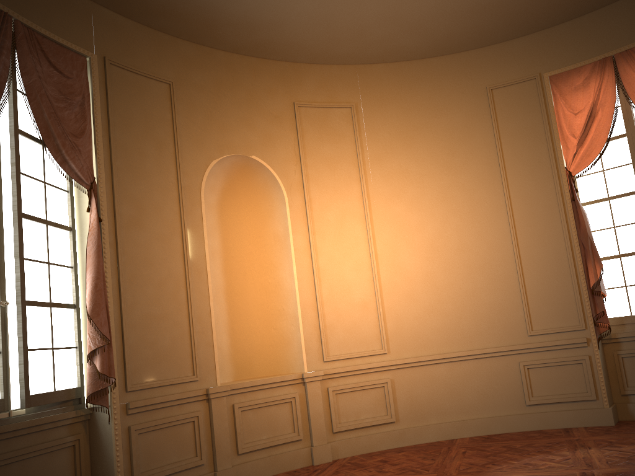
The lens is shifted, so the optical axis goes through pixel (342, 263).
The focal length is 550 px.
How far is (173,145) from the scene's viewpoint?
5.11 meters

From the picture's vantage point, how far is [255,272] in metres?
5.88

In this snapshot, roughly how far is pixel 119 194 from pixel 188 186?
2.34 feet

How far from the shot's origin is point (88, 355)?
4092mm

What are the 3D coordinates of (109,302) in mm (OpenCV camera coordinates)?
(-1828, 309, 4306)

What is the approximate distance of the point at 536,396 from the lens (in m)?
5.75

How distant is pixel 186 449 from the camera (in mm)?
4647

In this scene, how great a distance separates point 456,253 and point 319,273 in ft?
5.08

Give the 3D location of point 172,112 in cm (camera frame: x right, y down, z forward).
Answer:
(-160, -142, 516)

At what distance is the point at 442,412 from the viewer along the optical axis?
5831mm

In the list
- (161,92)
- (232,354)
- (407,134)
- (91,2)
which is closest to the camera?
(91,2)

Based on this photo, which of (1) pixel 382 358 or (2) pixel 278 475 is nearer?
(2) pixel 278 475

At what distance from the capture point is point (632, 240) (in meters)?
5.69

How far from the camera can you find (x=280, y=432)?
5283 millimetres

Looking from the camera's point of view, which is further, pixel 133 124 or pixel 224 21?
pixel 224 21

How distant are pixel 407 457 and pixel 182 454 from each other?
2058mm

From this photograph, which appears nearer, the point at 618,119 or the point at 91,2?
the point at 91,2

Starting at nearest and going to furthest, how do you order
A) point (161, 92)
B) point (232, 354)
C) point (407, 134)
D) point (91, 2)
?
point (91, 2), point (161, 92), point (232, 354), point (407, 134)

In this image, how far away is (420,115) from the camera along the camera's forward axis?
6.29m

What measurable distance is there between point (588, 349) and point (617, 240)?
1188 millimetres

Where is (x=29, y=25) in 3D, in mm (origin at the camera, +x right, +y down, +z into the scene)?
(-2316, -1757, 4063)

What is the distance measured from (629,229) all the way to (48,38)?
5625 mm

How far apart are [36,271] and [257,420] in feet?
7.69
